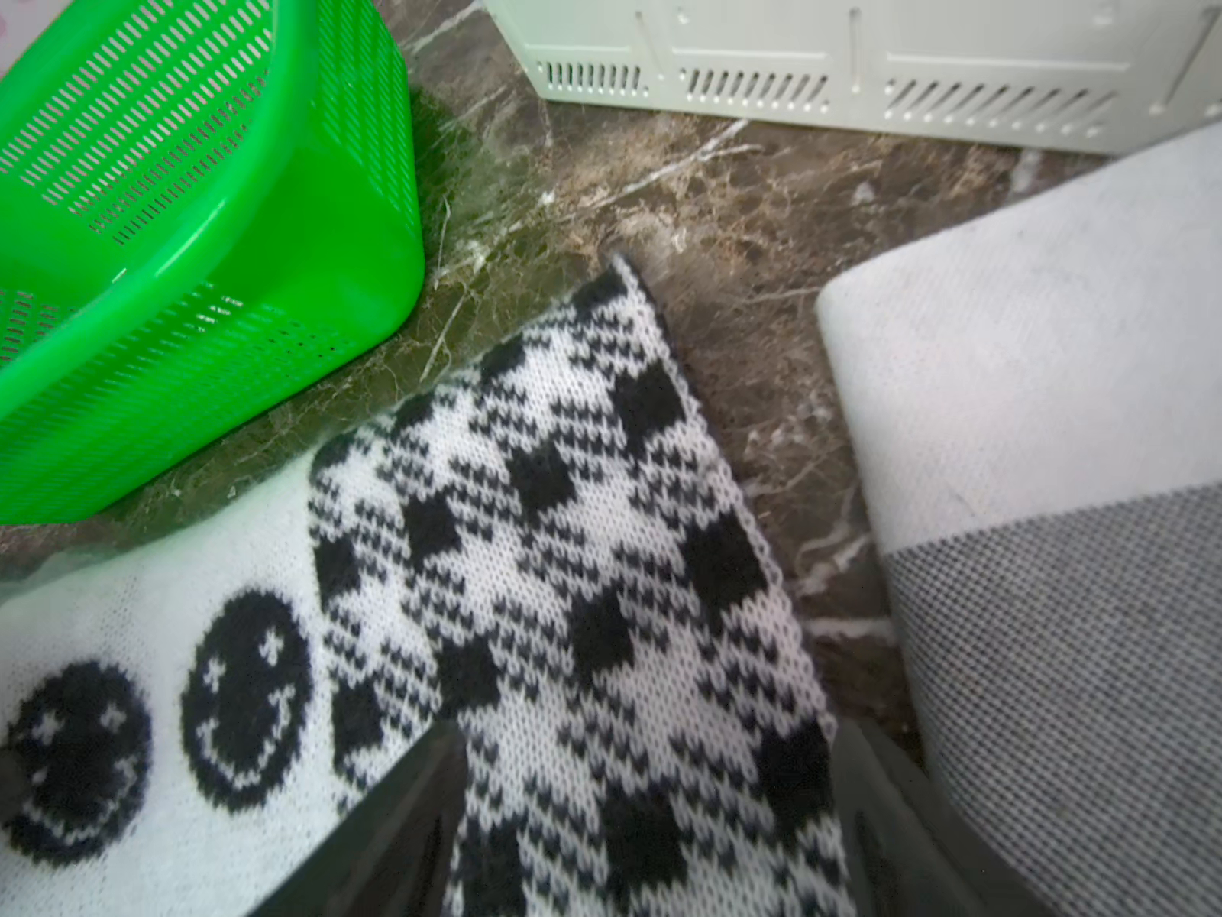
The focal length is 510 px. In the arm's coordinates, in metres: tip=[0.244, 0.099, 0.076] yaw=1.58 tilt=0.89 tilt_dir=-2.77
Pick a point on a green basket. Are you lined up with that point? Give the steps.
Green basket: pixel (171, 246)
Where the gripper would land, going straight down: (694, 736)
Gap right in the image: about -0.138 m
Gap up in the image: about 0.122 m
Image right, in the arm's axes = (cos(yaw), sin(yaw)) = (cos(1.58), sin(1.58)) = (-0.009, 1.000)
Image up, in the arm's axes = (-sin(yaw), cos(yaw)) = (-1.000, -0.009)
Move = gap right * image right + gap up * image up = -0.138 * (-0.009, 1.000) + 0.122 * (-1.000, -0.009) = (-0.121, -0.139) m
Goal = tip + move = (0.244, 0.099) + (-0.121, -0.139) = (0.123, -0.040) m
Length of the move = sqrt((-0.121)^2 + (-0.139)^2) = 0.184 m
Lined up (within 0.02 m)? 0.184 >= 0.02, so no
